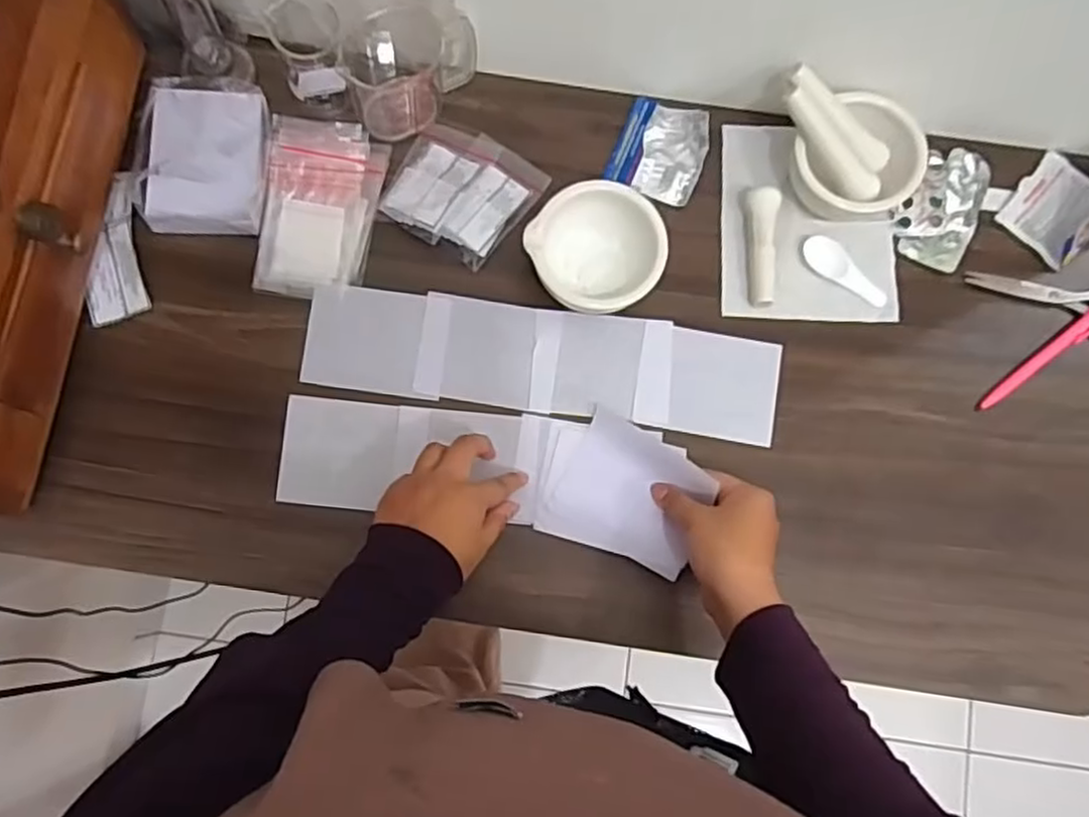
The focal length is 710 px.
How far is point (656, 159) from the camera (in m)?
0.569
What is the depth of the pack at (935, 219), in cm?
57.3
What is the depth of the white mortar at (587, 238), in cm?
54.6
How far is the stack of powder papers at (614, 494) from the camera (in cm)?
53.6
